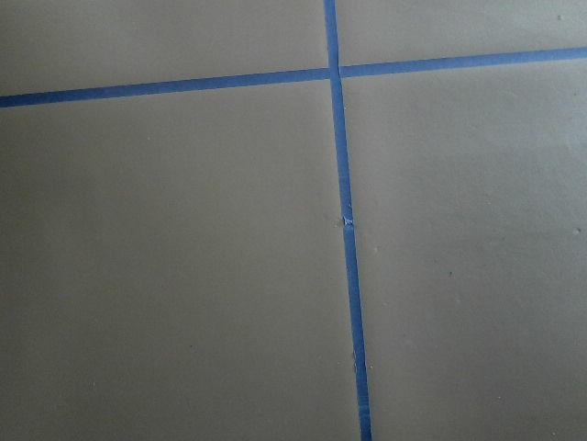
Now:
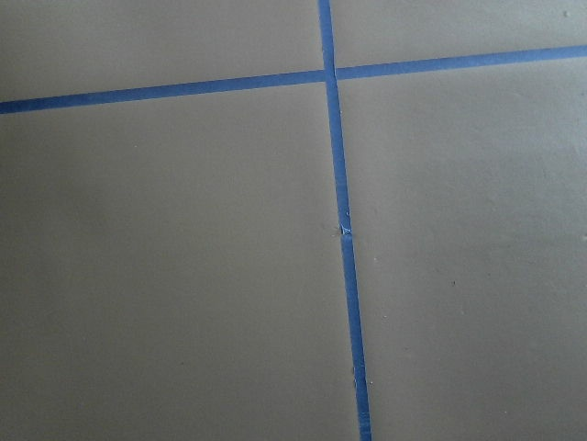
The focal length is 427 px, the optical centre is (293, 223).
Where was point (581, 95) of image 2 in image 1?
[574, 95]
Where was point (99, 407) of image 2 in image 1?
[109, 388]
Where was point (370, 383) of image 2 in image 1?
[369, 368]
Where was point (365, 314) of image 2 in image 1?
[365, 302]
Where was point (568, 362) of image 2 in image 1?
[559, 350]
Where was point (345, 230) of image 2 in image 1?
[347, 220]
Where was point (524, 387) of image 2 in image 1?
[516, 373]
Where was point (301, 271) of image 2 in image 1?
[304, 260]
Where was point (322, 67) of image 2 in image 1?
[327, 65]
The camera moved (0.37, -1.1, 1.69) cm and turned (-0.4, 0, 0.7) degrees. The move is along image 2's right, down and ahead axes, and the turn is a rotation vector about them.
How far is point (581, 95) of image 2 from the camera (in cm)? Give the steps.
Match in image 1: (574, 95)
Lens distortion: small
Without the rotation = (574, 95) rotated by (0.4, 0, -0.7) degrees = (573, 88)
Shift in x = 573 − 581 = -8 px, too small to triangulate
Estimated depth ≈ 36.2 cm
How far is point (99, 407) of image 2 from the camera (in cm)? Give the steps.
Match in image 1: (109, 388)
Lens distortion: small
Without the rotation = (109, 388) rotated by (0.4, 0, -0.7) degrees = (111, 387)
Shift in y = 387 − 407 = -20 px
Pixels from centre = 387 − 223 = 164 px
Depth = (focal length × move down − pixels from centre × move ahead) / shift = (427 × (-1.1) − 164 × 1.69) / (-20) = (-469.7 − 277.16) / (-20) = -746.86 / (-20) = 37.3 cm
